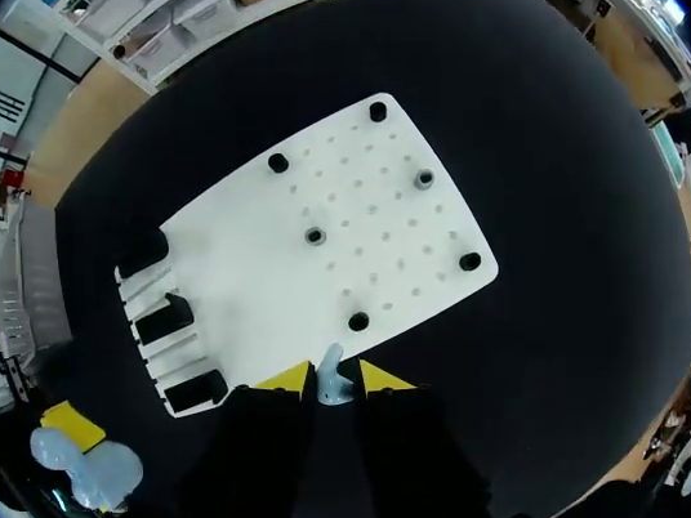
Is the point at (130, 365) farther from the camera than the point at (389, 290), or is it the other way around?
The point at (130, 365).
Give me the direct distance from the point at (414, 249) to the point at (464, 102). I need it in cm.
13.0 centimetres.
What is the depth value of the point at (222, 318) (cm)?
18.1 centimetres.
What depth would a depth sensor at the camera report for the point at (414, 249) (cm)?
17.0 centimetres.
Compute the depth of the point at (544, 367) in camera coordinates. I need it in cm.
15.6 centimetres.
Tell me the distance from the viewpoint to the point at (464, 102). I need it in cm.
17.6 centimetres.
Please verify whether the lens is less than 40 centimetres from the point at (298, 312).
Yes.
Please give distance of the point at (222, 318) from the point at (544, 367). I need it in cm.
24.8 centimetres.
